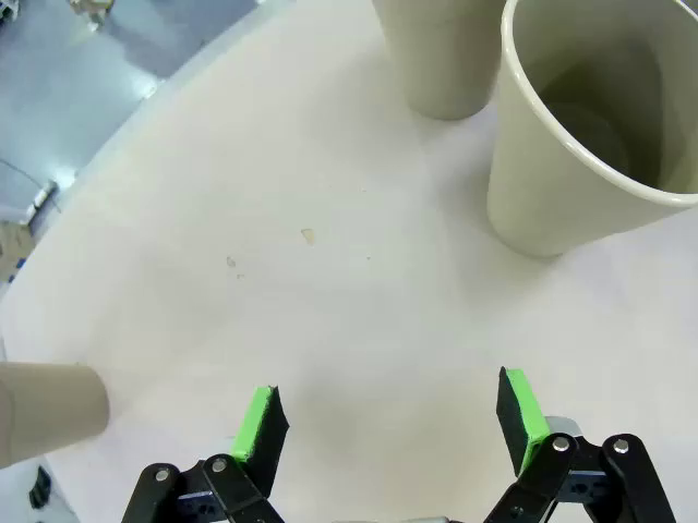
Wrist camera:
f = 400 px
- Estimate depth: the surface at x=357, y=477.
(a) 23.2 cm
(b) 49.1 cm
- a
- How far does the camera sit from the surface at x=283, y=487?
(a) 75.7 cm
(b) 42.6 cm
(c) 134.5 cm
(d) 24.0 cm
- d
- Work out how far the surface at x=181, y=424 is from the camera's viewpoint.
(a) 26.3 cm
(b) 53.5 cm
- a
- Depth estimate for the surface at x=376, y=138, please.
(a) 15.0 cm
(b) 25.9 cm
- b
